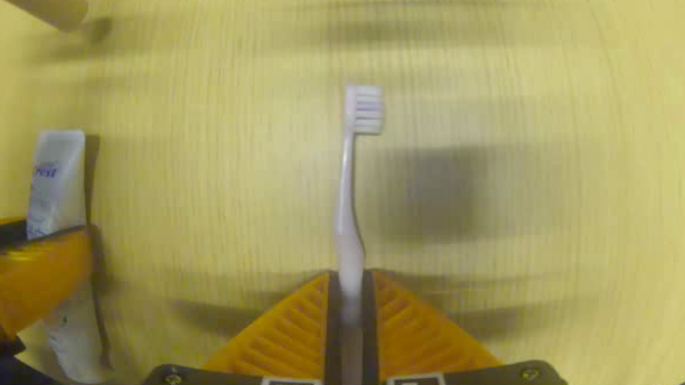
### Which is closer to the camera if you compare the spot at x=90, y=8 and the spot at x=647, y=38?
the spot at x=647, y=38

### Which is closer to the camera if you compare the spot at x=550, y=82 and the spot at x=122, y=319?
the spot at x=550, y=82

### Which is closer to the camera if you compare the spot at x=208, y=366 and the spot at x=644, y=6?
the spot at x=208, y=366

### does the camera sit more than 8 centimetres from the spot at x=551, y=307
yep

